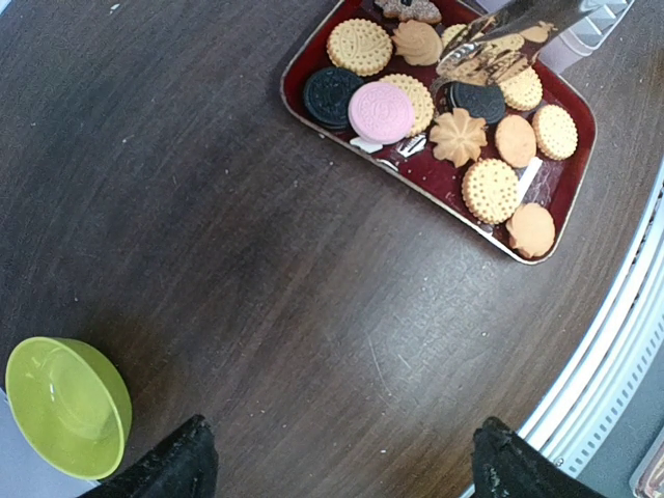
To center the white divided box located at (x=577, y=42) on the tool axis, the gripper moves one hundred eighty-two millimetres to the right and one hundred sixty-three millimetres up.
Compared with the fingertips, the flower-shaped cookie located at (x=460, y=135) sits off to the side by eighty-one millimetres to the right.
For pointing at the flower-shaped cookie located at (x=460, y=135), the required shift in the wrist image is up.
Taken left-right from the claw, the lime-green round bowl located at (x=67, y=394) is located two hundred twenty-five millimetres to the left.
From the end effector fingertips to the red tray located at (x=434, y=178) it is one hundred ninety-seven millimetres.
